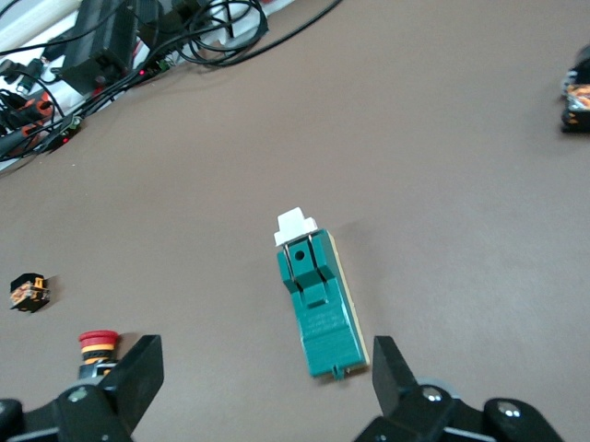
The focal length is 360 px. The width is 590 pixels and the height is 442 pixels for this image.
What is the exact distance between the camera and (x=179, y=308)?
38.5cm

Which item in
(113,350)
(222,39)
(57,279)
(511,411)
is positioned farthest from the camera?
(222,39)

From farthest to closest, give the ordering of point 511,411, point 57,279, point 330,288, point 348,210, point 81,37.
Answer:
point 81,37, point 57,279, point 348,210, point 330,288, point 511,411

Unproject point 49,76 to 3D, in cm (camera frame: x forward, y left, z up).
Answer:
(80.4, 56.4, 33.7)

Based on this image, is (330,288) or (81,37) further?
(81,37)

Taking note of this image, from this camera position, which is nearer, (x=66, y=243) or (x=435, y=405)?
(x=435, y=405)

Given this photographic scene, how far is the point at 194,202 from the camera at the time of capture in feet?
1.46

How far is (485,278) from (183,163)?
385 millimetres

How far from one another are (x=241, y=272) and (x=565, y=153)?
308 millimetres

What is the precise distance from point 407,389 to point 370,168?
0.897 ft

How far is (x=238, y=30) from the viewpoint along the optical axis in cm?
55.6

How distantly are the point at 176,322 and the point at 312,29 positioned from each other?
1.367 feet

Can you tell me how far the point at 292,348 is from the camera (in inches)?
12.43

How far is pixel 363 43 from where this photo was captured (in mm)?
438

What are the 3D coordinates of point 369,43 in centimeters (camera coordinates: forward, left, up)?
(43.4, -8.7, 22.2)

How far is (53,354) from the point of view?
1.421 feet

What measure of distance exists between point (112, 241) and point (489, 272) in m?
0.44

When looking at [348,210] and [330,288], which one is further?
[348,210]

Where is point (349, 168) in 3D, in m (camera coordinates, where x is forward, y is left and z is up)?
(0.370, -0.054, 0.058)

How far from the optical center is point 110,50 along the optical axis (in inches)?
24.37

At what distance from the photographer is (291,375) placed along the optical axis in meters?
0.31

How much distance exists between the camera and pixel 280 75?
18.71 inches

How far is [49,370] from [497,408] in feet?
1.63
